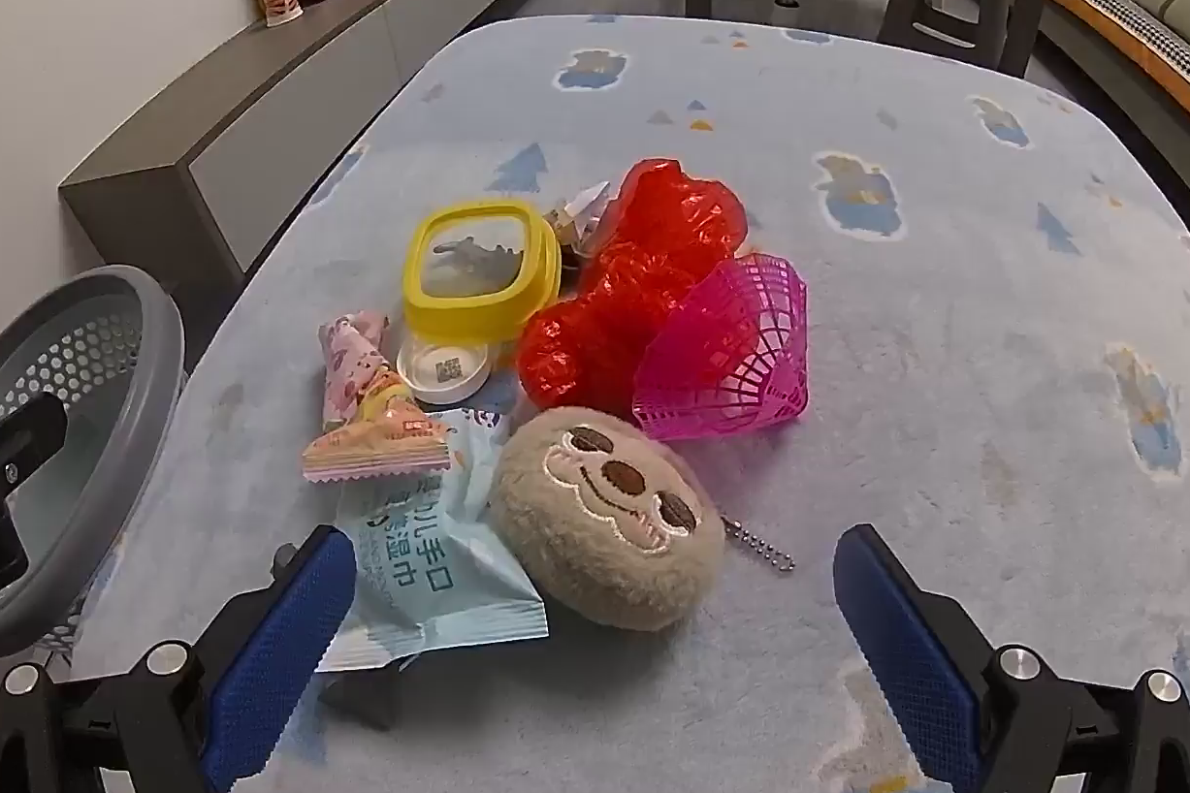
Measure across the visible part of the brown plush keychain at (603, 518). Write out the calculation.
Physical size: about 7.2 cm
Edge pixels: (500, 451), (709, 588)
Size in the image = sqrt((709 - 500)^2 + (588 - 451)^2) = 250 px
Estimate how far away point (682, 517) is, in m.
0.17
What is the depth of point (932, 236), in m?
0.30
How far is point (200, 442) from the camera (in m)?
0.23
